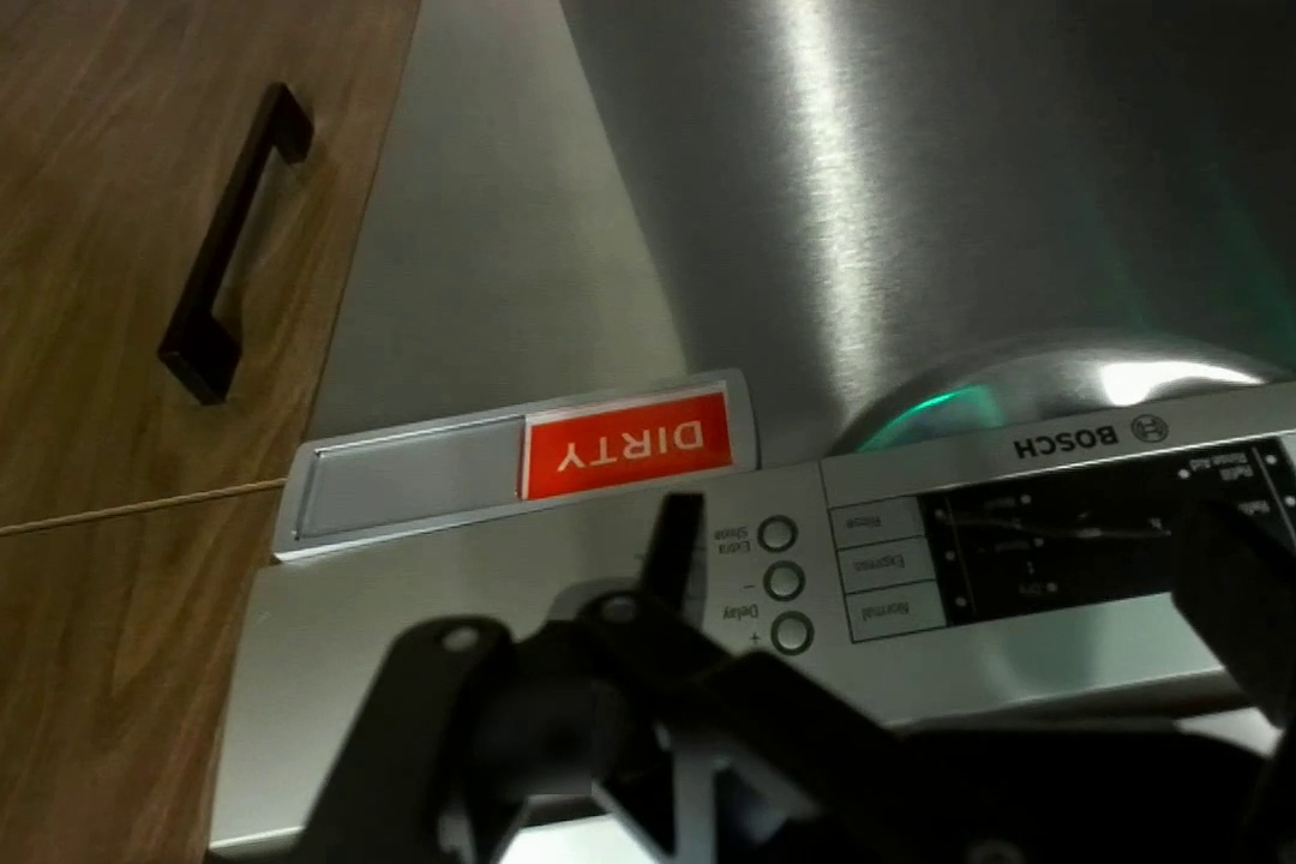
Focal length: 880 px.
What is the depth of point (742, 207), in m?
0.41
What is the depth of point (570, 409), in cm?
33.8
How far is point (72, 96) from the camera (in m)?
0.60
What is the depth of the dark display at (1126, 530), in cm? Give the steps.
Actual size ≈ 4.4 cm
Edge pixels: (1115, 462), (1137, 595)
Apparent size = sqrt((1137 - 1115)^2 + (595 - 462)^2) = 135 px
Depth = focal length * actual size / apparent size = 880 * 4.4 / 135 = 28.7 cm
